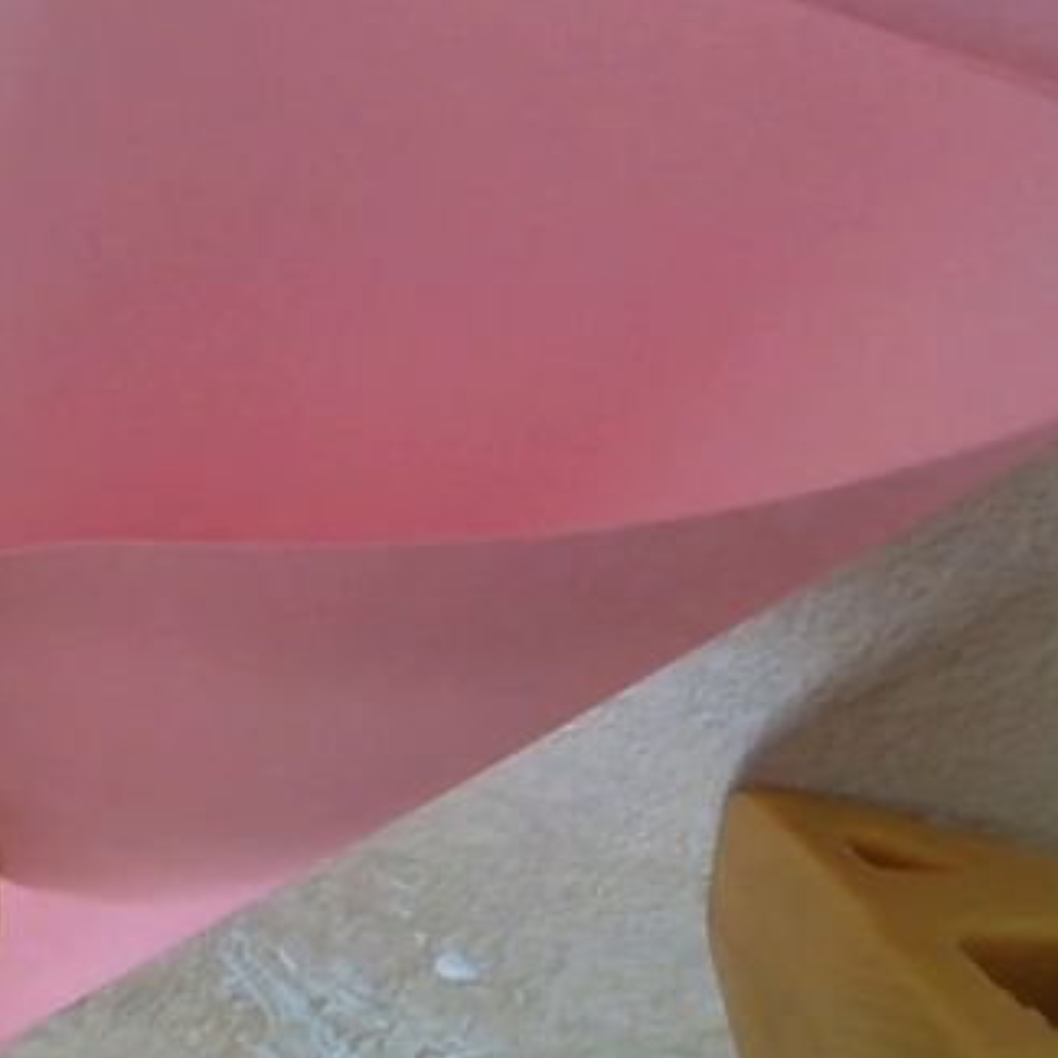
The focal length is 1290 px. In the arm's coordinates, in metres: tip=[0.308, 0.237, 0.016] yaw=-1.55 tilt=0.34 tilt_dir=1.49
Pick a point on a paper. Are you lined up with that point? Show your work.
Paper: pixel (364, 357)
Going straight down, the gripper lands at: (364, 844)
Gap right in the picture: about 0.000 m
Gap up in the picture: about 0.038 m
Picture right, in the arm's axes = (cos(yaw), sin(yaw)) = (cos(-1.55), sin(-1.55)) = (0.021, -1.000)
Picture up, in the arm's axes = (-sin(yaw), cos(yaw)) = (1.000, 0.021)
Move = gap right * picture right + gap up * picture up = 0.000 * (0.021, -1.000) + 0.038 * (1.000, 0.021) = (0.038, 0.001) m
Target = tip + move = (0.308, 0.237) + (0.038, 0.001) = (0.346, 0.238) m
Length of the move = sqrt(0.038^2 + 0.001^2) = 0.038 m
Lined up (within 0.02 m)? 0.038 >= 0.02, so no
